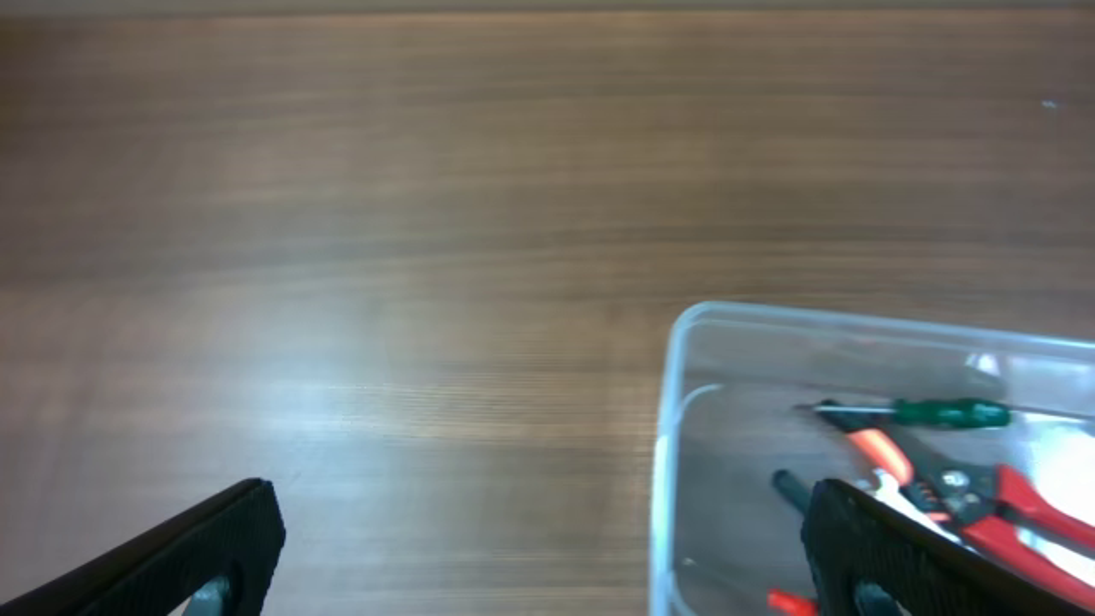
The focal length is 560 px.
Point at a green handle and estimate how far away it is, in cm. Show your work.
Location: (952, 413)
Opposite edges: (895, 414), (1010, 414)
Span in the image = 1010 - 895 = 115 px
Physical span ≈ 6.8 cm
Distance = focal length · physical span / span in the image = 560 · 6.8 / 115 = 33.1 cm
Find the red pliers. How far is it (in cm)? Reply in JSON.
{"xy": [976, 497], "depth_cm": 32.7}
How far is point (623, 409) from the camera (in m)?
0.366
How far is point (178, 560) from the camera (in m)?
0.070
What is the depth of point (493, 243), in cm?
41.5
